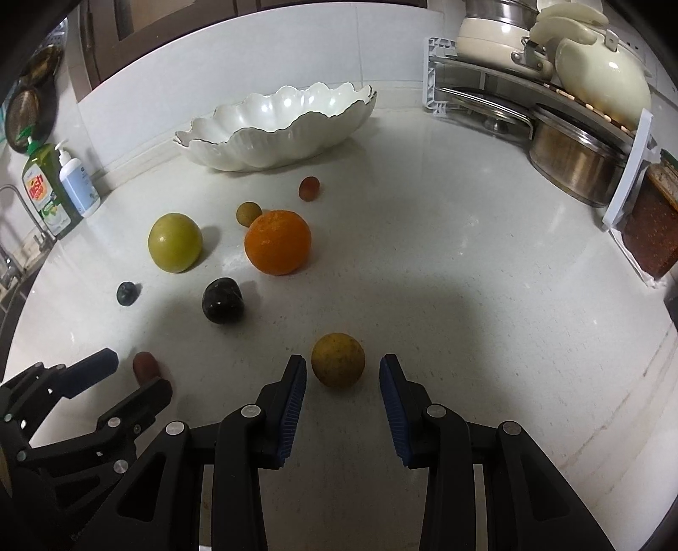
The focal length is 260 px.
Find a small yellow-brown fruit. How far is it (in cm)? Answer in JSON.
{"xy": [337, 360], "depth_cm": 11.6}
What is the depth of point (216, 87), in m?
0.335
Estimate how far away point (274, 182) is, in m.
0.263
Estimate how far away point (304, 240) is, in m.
0.163
